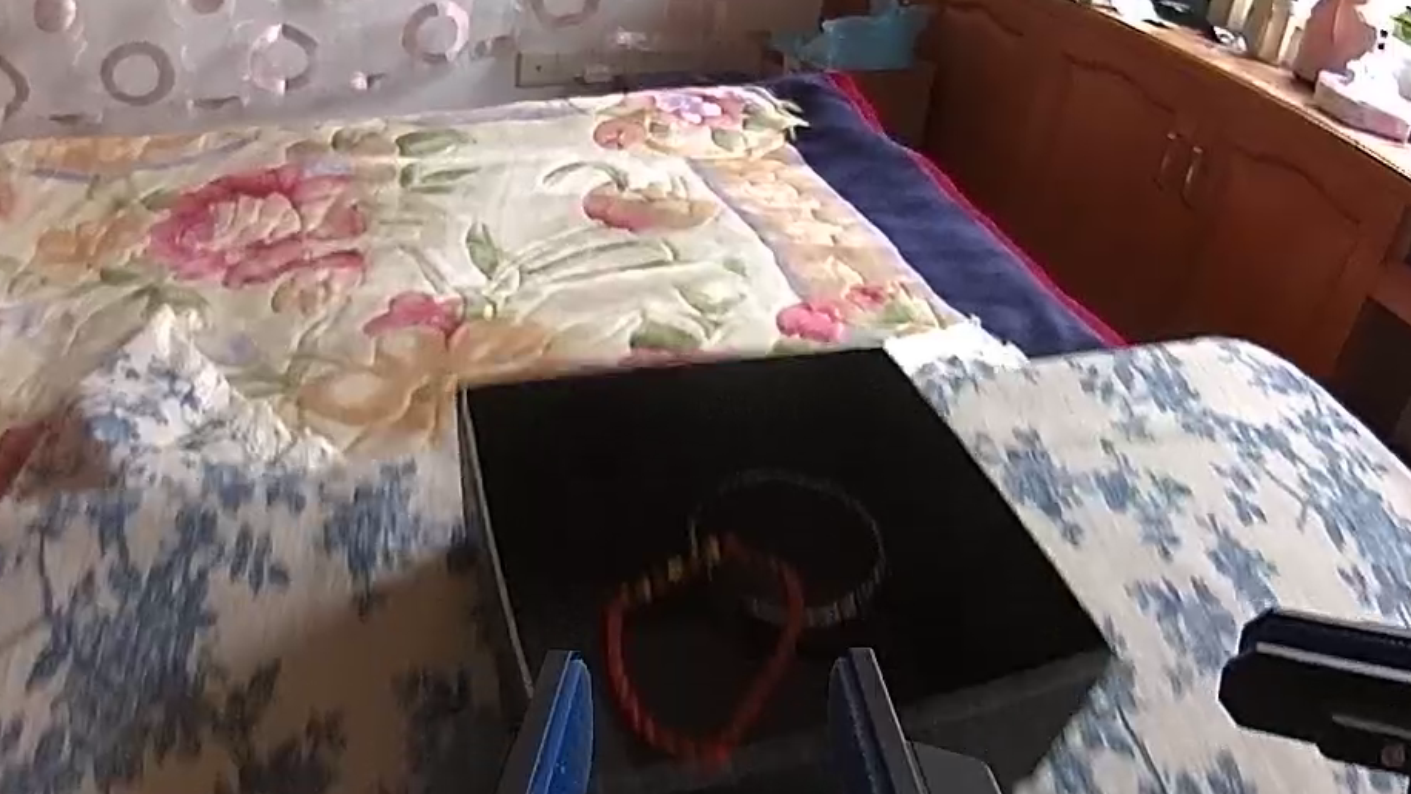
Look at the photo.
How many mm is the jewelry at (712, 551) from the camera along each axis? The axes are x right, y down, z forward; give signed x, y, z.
(-1, 30, 263)
